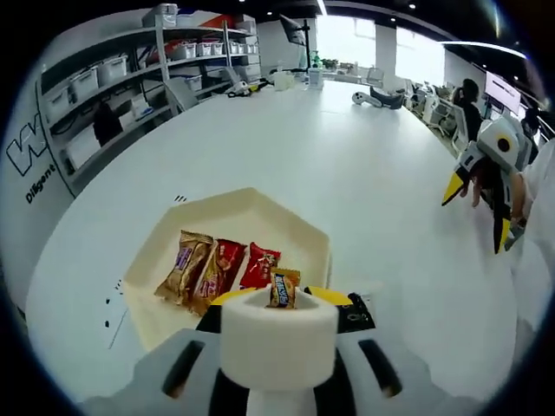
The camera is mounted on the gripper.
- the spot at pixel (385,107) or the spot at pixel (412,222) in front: the spot at pixel (412,222)
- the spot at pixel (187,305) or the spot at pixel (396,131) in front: the spot at pixel (187,305)
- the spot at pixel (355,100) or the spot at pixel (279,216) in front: the spot at pixel (279,216)
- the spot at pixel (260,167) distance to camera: 30.8 centimeters
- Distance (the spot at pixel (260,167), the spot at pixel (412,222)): 25.3 centimeters
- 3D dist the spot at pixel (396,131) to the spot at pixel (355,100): 30.3 centimeters
